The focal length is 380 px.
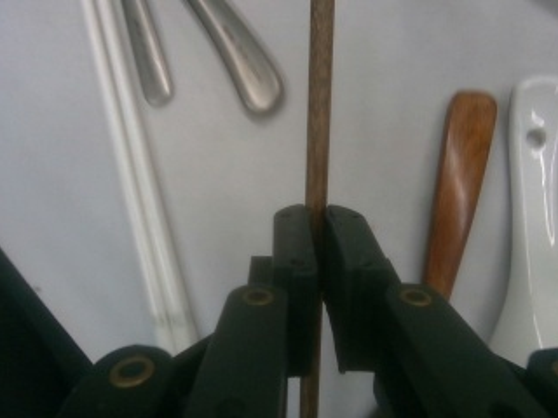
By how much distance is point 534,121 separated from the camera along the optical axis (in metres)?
0.130

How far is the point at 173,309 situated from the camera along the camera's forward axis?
155 millimetres

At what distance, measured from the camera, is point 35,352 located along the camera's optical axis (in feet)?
0.547

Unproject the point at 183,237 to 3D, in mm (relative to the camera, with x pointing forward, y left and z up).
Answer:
(157, 39, -12)

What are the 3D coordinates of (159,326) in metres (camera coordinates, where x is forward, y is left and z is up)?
(0.155, 0.049, -0.048)

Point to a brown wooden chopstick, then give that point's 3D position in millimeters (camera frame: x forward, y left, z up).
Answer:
(319, 103), at (88, -10, 24)

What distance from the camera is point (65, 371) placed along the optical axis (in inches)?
6.44

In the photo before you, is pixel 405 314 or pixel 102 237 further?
pixel 102 237

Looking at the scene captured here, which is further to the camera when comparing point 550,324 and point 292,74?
point 292,74

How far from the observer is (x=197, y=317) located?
0.154 m

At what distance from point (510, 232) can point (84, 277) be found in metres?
0.171

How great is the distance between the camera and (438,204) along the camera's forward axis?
5.19 inches

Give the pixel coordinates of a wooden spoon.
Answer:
(454,182)

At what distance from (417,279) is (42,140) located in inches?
6.80

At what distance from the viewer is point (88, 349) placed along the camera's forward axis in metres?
0.162

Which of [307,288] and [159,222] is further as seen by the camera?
[159,222]

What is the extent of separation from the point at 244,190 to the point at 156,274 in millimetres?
51

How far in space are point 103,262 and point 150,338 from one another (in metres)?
0.039

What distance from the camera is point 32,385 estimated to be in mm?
166
